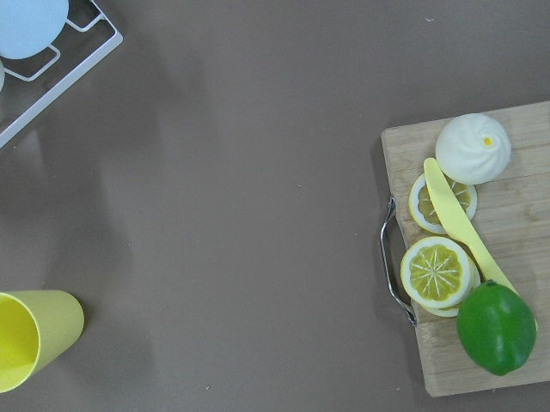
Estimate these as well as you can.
**Question:** From the camera's viewpoint, is the point at 522,342 closer in than the point at 225,183? Yes or no?
**Answer:** yes

**Question:** Would you say the point at 108,37 lies more than 300 mm from where the camera is? Yes or no?
**Answer:** yes

**Question:** Depth to the point at 479,43, please. [millimeters] Number only.
**Answer:** 376

**Question:** If I drew a straight line from the point at 522,342 to the point at 423,16, how long would it be (millimeters)? Number only.
**Answer:** 299

**Question:** What's the range from the camera to the point at 423,16 (millimeters)? Number only.
**Answer:** 381

**Question:** The point at 260,44 — depth (millimeters)? Number only.
**Answer:** 391

**Question:** Checking: how far is the point at 357,299 from the point at 479,43 (millimeters)? Number only.
**Answer:** 266

